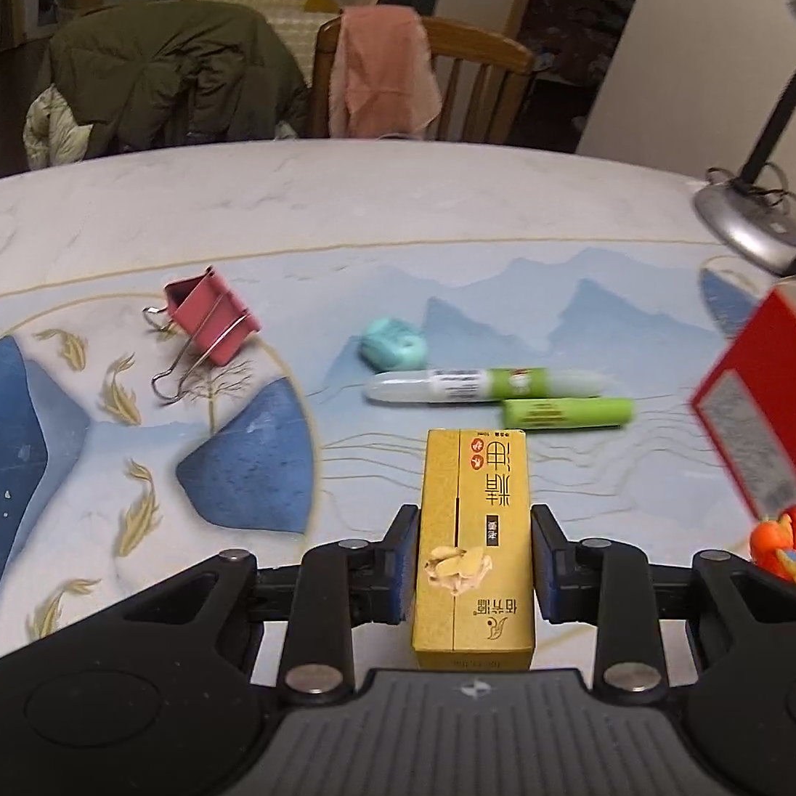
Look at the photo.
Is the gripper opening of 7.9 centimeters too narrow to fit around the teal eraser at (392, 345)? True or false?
False.
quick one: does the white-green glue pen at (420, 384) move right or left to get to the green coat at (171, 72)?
Left.
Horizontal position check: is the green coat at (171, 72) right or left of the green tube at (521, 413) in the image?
Left.
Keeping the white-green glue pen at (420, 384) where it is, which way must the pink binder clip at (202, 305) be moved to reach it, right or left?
Right.
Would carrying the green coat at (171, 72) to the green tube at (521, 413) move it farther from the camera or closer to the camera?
Closer.
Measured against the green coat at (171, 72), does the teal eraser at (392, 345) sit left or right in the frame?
Right.
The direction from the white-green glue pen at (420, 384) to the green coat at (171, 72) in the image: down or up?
Up.
